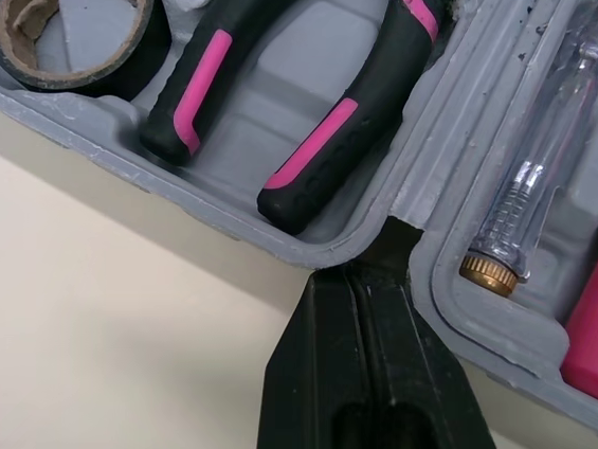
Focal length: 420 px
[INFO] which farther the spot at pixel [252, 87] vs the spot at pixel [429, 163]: the spot at pixel [252, 87]
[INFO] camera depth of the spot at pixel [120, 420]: 10 centimeters
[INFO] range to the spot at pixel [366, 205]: 8 centimeters
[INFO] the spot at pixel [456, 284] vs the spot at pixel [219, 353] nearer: the spot at pixel [456, 284]
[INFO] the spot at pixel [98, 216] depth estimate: 11 centimeters
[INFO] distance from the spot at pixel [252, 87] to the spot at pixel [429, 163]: 5 centimeters
